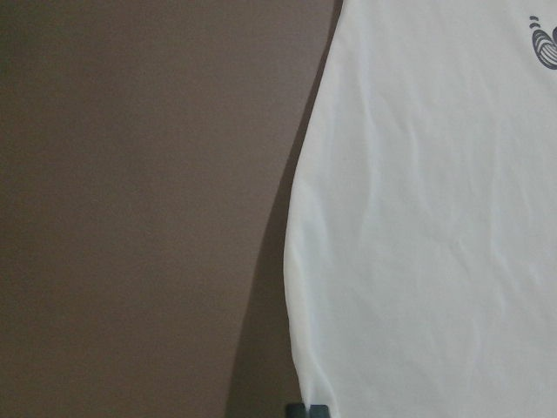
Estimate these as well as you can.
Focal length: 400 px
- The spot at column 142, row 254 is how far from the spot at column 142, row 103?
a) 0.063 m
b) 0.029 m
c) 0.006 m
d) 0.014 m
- a
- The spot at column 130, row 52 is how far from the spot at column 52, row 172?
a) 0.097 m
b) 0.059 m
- b
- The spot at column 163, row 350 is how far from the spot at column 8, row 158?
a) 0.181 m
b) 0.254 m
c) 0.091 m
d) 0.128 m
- c
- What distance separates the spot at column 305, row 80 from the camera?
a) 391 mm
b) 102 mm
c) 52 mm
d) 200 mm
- d
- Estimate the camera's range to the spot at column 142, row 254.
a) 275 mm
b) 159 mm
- b
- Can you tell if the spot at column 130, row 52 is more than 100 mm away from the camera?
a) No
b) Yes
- b
